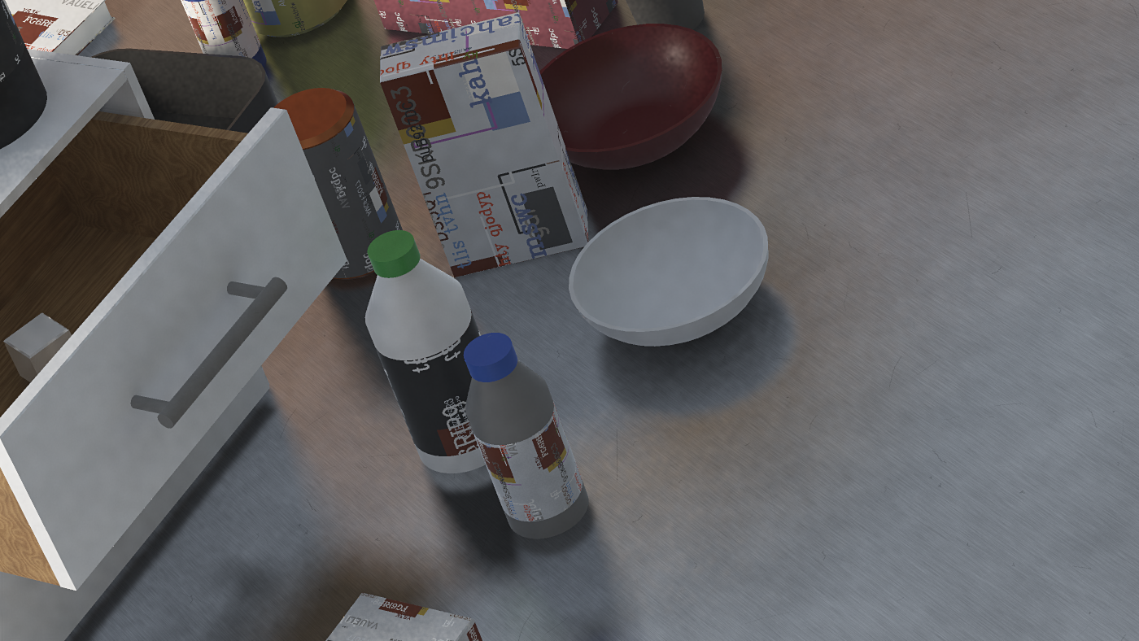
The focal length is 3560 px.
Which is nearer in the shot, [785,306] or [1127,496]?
[1127,496]

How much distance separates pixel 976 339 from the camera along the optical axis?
2217 mm

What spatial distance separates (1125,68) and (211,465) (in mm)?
665

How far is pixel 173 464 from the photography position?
2102 mm

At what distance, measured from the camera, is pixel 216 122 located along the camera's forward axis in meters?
2.631

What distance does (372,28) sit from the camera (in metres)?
2.676

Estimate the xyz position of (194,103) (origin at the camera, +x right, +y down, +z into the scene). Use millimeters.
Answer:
(-278, -161, 2637)

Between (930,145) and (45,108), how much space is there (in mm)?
594

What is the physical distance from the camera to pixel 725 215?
233.5 centimetres

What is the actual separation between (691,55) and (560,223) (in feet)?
0.595

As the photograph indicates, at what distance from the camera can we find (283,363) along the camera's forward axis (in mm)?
2392

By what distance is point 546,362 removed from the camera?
2.316 meters

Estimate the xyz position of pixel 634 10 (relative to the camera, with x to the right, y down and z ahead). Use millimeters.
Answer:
(47, -222, 2550)

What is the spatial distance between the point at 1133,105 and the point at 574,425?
43.5 centimetres

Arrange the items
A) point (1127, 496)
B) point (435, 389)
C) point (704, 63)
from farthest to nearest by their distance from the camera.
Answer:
point (704, 63), point (435, 389), point (1127, 496)

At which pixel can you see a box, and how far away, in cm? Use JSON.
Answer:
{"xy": [484, 145], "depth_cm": 234.2}

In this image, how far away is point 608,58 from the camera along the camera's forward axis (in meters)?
2.511

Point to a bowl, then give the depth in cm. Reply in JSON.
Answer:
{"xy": [670, 271], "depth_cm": 234.6}

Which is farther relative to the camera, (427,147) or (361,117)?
(361,117)
